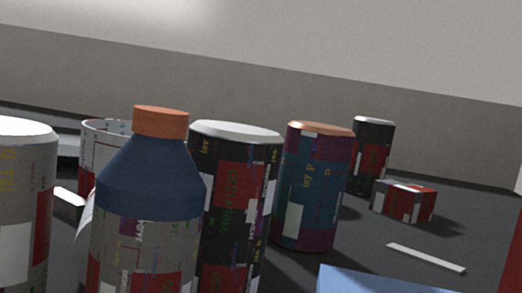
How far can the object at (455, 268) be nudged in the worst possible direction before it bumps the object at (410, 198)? 12.1cm
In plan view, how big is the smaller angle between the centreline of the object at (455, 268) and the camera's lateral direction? 39°
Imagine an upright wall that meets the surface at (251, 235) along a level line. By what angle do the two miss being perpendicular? 90°
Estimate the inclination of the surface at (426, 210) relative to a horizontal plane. 90°
